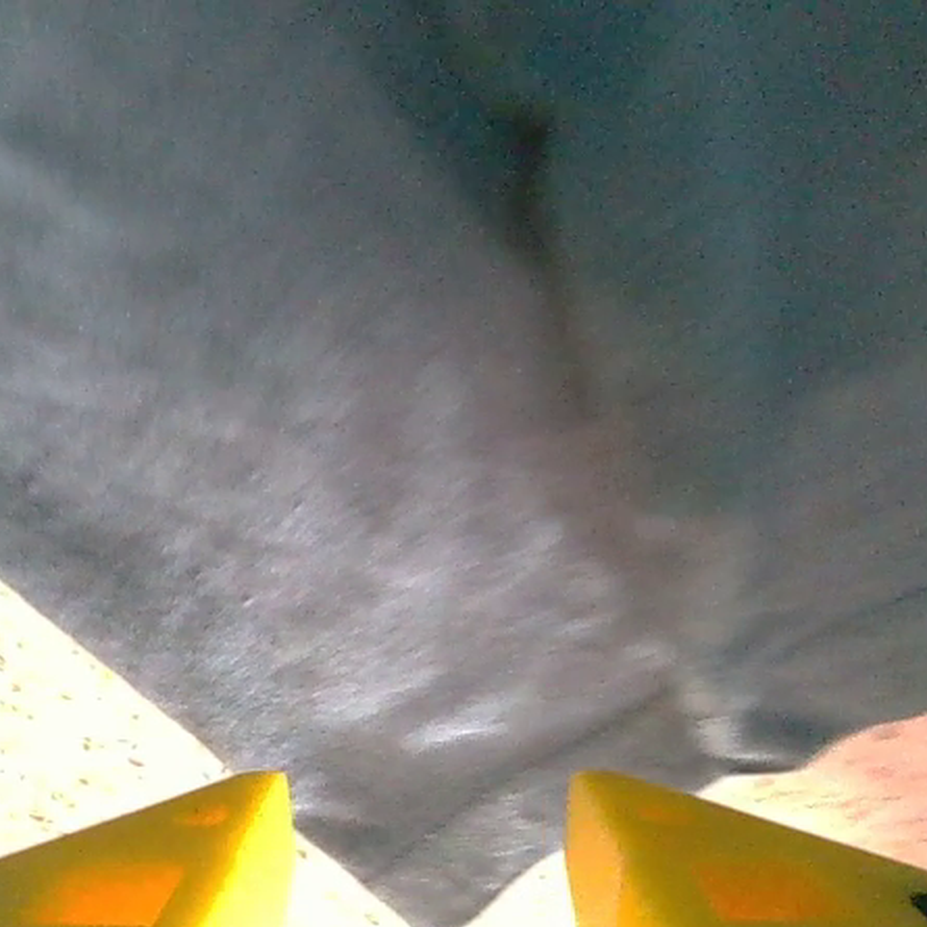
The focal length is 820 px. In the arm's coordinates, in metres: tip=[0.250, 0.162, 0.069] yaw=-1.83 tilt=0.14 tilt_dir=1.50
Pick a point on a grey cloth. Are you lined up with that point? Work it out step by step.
Grey cloth: pixel (488, 396)
Spot straight below the gripper: (470, 547)
Offset right in the picture ≈ 0.003 m
Offset up in the picture ≈ 0.029 m
Picture right, in the arm's axes = (cos(yaw), sin(yaw)) = (cos(-1.83), sin(-1.83)) = (-0.256, -0.967)
Picture up, in the arm's axes = (-sin(yaw), cos(yaw)) = (0.967, -0.256)
Move = offset right × picture right + offset up × picture up = 0.003 × (-0.256, -0.967) + 0.029 × (0.967, -0.256) = (0.027, -0.010) m
New position = tip + move = (0.250, 0.162) + (0.027, -0.010) = (0.277, 0.152) m
Length of the move = √(0.027² + (-0.010)²) = 0.029 m
Lined up (within 0.02 m)? 0.029 ≥ 0.02, so no
